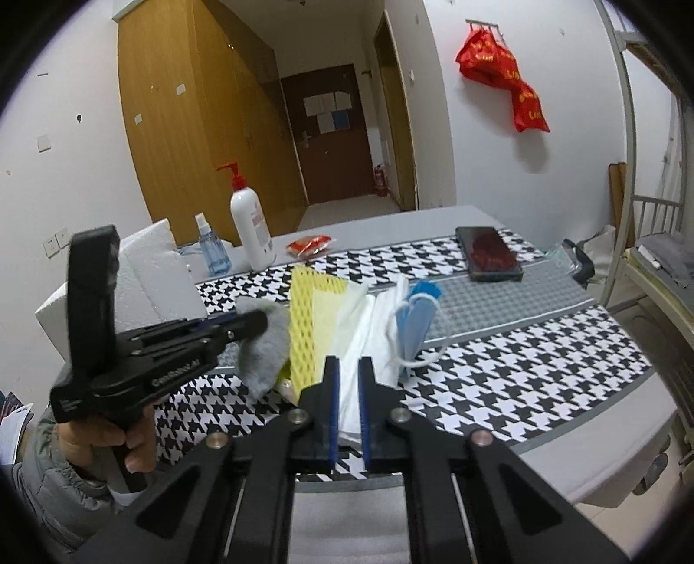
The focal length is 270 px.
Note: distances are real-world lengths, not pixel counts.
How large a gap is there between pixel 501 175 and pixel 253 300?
147.2 centimetres

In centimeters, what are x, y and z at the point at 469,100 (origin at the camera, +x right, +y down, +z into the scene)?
(60.8, -96.8, 95.2)

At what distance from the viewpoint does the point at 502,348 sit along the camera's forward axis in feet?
0.730

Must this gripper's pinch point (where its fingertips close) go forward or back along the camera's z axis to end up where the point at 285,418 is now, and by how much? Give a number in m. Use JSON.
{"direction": "back", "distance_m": 0.049}

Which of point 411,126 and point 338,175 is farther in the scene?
point 338,175

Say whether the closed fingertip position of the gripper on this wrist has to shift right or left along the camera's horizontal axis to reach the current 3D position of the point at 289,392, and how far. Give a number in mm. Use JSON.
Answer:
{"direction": "left", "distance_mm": 46}

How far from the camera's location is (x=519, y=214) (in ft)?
4.200

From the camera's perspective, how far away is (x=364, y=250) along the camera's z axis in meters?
0.447

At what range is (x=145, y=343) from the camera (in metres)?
0.158

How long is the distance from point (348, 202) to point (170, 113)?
2.831m

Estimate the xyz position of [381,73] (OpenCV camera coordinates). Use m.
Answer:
(0.342, -2.274, 1.999)

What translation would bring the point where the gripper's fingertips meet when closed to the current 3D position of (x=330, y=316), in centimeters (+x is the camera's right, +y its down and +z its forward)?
(-1.5, -1.8, 9.4)

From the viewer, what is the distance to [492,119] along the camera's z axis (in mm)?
994

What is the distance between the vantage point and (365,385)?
10.3 centimetres

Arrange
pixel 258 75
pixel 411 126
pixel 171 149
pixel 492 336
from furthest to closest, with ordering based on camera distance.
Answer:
pixel 258 75
pixel 411 126
pixel 171 149
pixel 492 336

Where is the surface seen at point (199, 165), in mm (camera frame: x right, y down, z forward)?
(-851, -748, 1220)

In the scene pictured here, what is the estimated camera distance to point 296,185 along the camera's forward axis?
322.4 cm

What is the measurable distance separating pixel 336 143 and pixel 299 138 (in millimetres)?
551

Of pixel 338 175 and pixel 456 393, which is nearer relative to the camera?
pixel 456 393

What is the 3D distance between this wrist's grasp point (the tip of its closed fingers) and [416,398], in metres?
0.104

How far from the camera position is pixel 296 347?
20.1cm

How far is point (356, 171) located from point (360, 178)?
0.429 feet

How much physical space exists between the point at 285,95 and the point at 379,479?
13.610 feet

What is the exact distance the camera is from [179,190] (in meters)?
1.291

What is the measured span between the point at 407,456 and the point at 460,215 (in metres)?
0.547

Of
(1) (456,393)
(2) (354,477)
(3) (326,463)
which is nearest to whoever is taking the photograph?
(3) (326,463)

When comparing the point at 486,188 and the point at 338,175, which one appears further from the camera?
the point at 338,175
